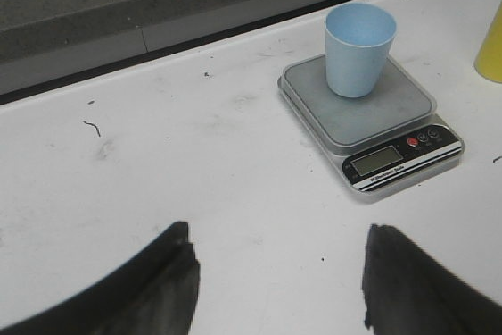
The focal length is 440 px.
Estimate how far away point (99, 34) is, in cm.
53.8
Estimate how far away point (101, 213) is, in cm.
44.6
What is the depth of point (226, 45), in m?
0.621
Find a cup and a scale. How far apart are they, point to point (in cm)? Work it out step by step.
Cup: at (359, 29), depth ≈ 49.2 cm
Scale: at (385, 139), depth ≈ 48.3 cm
Difference across the image ≈ 12.6 cm
Depth difference = 49.2 - 48.3 = 0.9 cm
Total distance = √(difference across the image² + depth difference²) = √(12.6² + 0.9²) = 12.6 cm
